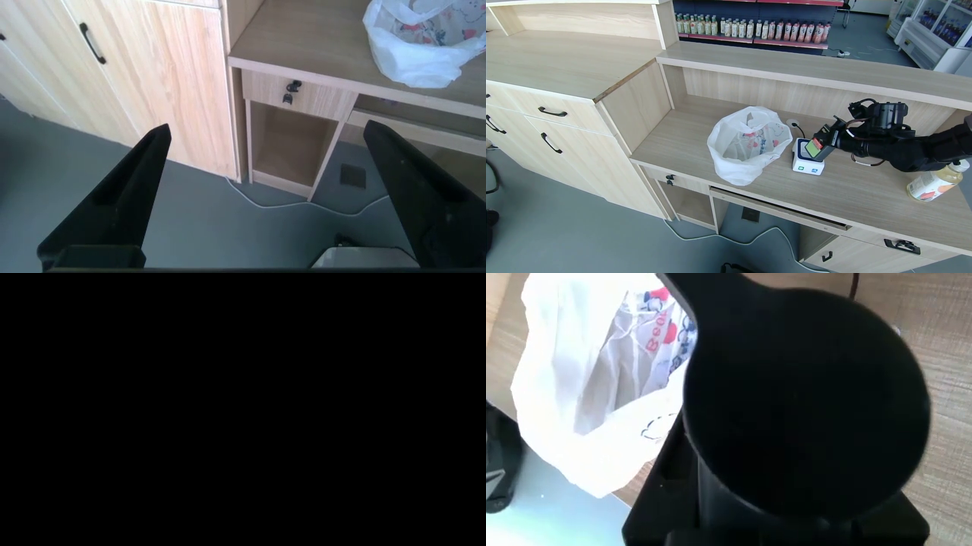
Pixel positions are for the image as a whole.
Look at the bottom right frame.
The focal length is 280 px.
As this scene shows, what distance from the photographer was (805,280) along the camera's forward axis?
0.269m

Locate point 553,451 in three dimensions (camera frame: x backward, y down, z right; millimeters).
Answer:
(-281, 42, -177)

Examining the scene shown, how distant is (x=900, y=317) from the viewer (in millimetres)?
227

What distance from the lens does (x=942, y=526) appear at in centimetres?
19.5

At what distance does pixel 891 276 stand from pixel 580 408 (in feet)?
1.277

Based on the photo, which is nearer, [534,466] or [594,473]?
[594,473]

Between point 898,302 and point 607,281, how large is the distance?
0.316 meters

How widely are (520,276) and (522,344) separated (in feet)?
0.501

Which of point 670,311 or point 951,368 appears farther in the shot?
point 670,311

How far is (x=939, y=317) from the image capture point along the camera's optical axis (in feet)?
0.707

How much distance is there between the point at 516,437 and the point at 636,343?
161.3 centimetres

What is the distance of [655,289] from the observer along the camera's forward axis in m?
0.336

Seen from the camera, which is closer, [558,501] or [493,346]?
[493,346]

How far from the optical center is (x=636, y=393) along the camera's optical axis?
1.116 ft

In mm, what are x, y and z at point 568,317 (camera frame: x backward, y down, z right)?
(-347, -116, -200)

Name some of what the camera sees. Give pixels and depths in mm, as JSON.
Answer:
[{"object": "shopping bag", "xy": [589, 400], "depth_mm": 380}]

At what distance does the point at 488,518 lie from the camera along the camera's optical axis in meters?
1.671

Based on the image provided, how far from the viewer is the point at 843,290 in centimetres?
24.9
